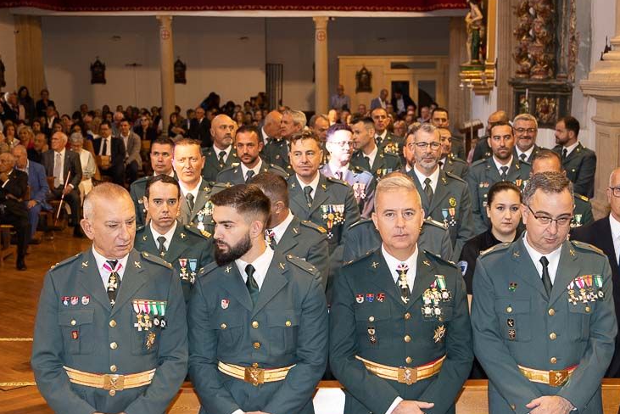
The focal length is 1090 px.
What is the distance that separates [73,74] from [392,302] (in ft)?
72.2

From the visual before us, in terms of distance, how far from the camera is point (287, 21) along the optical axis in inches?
1007

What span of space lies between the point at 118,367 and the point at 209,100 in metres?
20.7

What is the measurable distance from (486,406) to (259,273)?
1.12 m

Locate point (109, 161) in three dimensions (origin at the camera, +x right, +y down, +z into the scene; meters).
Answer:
(-2.96, -0.67, 16.21)

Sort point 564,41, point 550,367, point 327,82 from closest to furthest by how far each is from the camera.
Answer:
point 550,367 < point 564,41 < point 327,82

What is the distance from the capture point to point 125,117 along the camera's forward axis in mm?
19186

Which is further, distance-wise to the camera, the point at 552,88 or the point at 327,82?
the point at 327,82

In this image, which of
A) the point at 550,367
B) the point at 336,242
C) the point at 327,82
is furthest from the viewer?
the point at 327,82

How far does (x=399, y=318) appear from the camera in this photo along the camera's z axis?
12.7ft

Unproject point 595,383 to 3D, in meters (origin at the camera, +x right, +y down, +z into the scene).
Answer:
(0.99, 0.61, 3.71)

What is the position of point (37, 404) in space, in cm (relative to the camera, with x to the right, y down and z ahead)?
(-173, 125, 694)

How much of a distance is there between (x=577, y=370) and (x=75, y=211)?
11433 mm

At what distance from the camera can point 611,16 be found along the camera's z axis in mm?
10433

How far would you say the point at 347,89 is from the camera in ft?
84.1

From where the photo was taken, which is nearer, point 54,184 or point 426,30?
point 54,184

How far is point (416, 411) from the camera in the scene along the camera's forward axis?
375cm

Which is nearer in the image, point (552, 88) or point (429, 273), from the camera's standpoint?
point (429, 273)

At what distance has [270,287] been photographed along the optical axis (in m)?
3.87

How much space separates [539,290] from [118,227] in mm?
1483

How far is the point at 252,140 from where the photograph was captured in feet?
23.0

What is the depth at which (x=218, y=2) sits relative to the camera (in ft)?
68.8

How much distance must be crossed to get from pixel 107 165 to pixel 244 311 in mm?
12541
